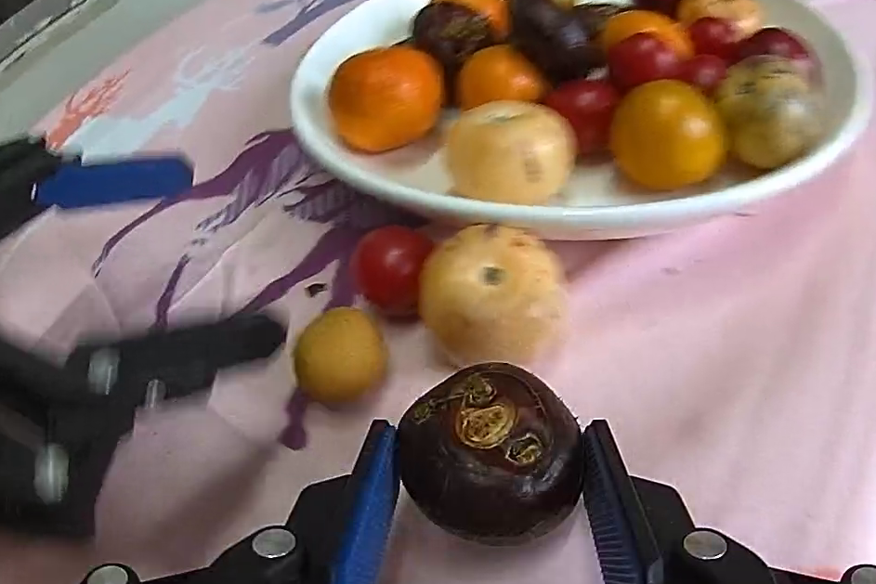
Give the depth of the dark purple fruit at (486, 448) relative to the camera. Measure in centimeters.

11.0

Could you estimate how far the red tomato at (387, 260) is from the camera? Measure in centimeters.

17.0

Ignore everything else; how wide is the dark purple fruit at (486, 448)? Measure in centimeters.

3.6

From where this photo was taken, how far away is the white plate? Measure in centimeters.

15.4

What's the depth to the brownish-yellow round fruit at (490, 298)? Measure in centimeters.

15.1

